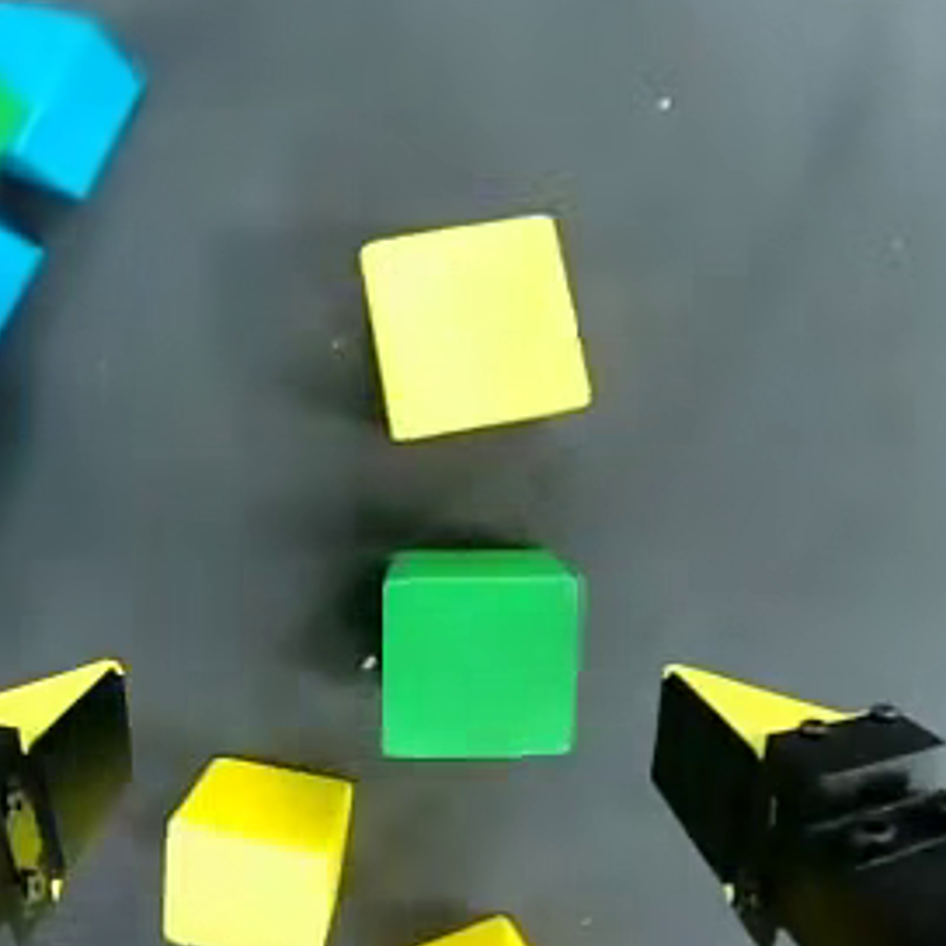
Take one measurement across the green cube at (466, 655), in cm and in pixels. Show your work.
Actual size ≈ 3.0 cm
Edge pixels: (380, 655), (579, 655)
Apparent size = 579 - 380 = 199 px
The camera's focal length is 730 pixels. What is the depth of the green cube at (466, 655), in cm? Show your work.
Distance from the camera = focal length × actual size / apparent size = 730 × 3.0 / 199 = 11.0 cm
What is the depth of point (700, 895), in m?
0.13
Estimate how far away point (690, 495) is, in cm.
13.4
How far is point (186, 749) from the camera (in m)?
0.14
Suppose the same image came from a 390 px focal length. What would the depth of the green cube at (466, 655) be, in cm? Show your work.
Distance from the camera = focal length × actual size / apparent size = 390 × 3.0 / 199 = 5.9 cm
